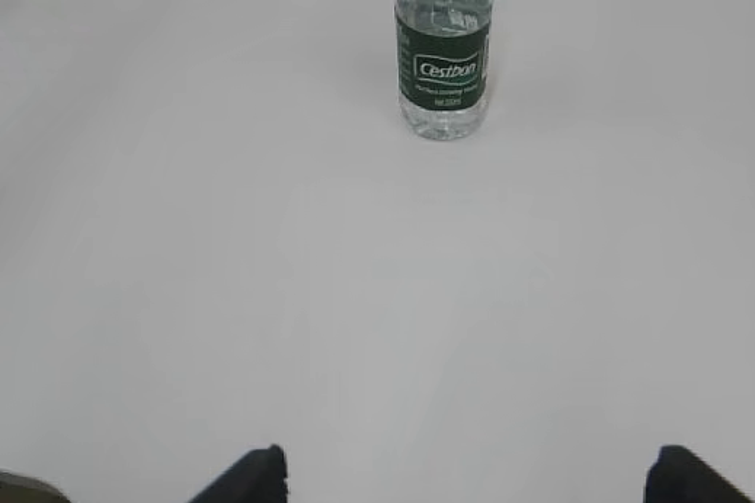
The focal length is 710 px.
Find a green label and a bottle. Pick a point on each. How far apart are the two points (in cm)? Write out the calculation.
Green label: pixel (441, 69), depth ≈ 44.4 cm
Bottle: pixel (441, 32), depth ≈ 42.6 cm
Offset across the image ≈ 1.5 cm
Depth offset = 44.4 − 42.6 = 1.8 cm
Total distance = √(offset across the image² + depth offset²) = √(1.5² + 1.8²) = 2.3 cm
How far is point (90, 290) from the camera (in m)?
0.406
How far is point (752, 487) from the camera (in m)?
0.352
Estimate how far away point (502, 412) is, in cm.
37.1
